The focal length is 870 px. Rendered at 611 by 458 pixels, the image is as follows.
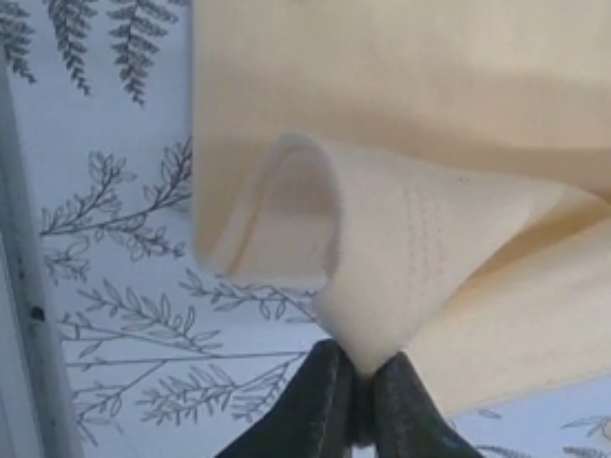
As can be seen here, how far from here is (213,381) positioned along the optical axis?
10.15 inches

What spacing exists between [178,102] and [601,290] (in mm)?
109

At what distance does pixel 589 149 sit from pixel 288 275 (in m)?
0.08

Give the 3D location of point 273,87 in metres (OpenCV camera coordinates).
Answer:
(-0.007, -0.034, 0.209)

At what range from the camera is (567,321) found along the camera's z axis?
0.19m

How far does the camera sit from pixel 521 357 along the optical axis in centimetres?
19.4

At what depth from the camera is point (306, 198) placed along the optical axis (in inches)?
7.32

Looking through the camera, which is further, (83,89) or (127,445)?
(127,445)

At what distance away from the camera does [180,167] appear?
222mm

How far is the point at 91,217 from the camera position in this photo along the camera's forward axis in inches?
9.05

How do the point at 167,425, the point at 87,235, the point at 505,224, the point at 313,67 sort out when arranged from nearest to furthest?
the point at 505,224 < the point at 313,67 < the point at 87,235 < the point at 167,425

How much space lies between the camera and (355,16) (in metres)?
0.20

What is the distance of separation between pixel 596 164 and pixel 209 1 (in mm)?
102

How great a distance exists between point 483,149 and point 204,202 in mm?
71

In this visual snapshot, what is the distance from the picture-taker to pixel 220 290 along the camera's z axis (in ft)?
0.79

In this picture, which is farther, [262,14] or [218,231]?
[218,231]

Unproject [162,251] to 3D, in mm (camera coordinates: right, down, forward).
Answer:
(-38, 6, 235)

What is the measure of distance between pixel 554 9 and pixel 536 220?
0.163 feet

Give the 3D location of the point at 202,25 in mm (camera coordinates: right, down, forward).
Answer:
(-23, -46, 202)

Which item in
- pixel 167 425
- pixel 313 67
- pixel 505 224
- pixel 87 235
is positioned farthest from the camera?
pixel 167 425

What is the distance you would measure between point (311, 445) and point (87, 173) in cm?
14.3

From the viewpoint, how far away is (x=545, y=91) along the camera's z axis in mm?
207
